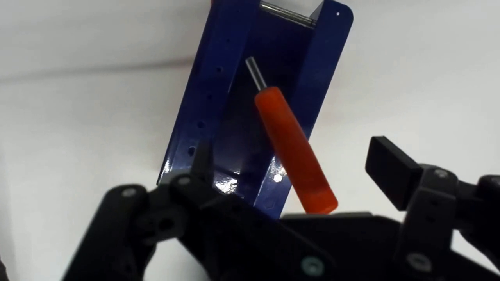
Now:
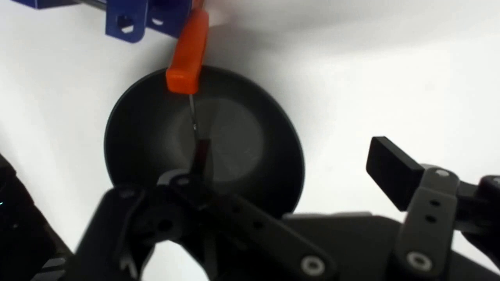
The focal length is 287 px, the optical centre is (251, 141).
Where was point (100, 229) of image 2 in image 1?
on the gripper
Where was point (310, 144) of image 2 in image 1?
out of view
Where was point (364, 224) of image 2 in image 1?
on the gripper
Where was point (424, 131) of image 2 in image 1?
out of view
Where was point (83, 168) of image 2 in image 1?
out of view
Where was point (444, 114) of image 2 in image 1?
out of view
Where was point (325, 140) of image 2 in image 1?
out of view
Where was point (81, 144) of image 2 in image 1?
out of view
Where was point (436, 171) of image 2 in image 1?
on the gripper
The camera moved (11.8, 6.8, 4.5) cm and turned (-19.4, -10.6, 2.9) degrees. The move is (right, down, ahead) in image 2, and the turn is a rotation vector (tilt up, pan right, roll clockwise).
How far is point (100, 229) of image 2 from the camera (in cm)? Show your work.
In image 1: it moves with the camera, so can't triangulate
Depth by eye: about 8.5 cm
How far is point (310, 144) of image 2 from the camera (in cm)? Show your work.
In image 1: out of view, so can't triangulate
Depth by eye: about 28.6 cm
